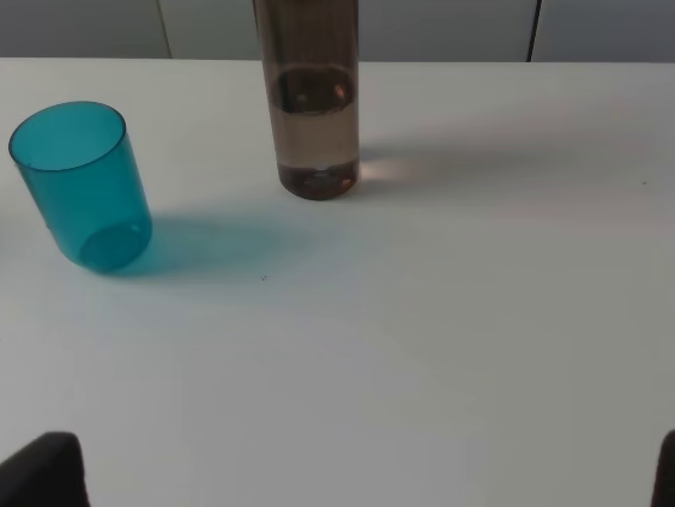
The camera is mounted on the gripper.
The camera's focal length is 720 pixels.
The point at <640, 10> or the point at <114, 246>: which one is farther away from the camera? Reply in plain English.
In this photo, of the point at <640, 10> and the point at <114, 246>, the more distant one is the point at <640, 10>.
The point at <465, 167> or the point at <434, 43>: which one is farther away from the camera? Reply in plain English.
In this photo, of the point at <465, 167> and the point at <434, 43>, the more distant one is the point at <434, 43>.
The point at <574, 95> or the point at <649, 191>: which one is farther away from the camera? Reply in plain English.
In this photo, of the point at <574, 95> and the point at <649, 191>, the more distant one is the point at <574, 95>.
What's the camera's distance to the point at <528, 157>? Reply in plain English.
Seen from the camera, the point at <528, 157> lies at a depth of 57.5 cm.
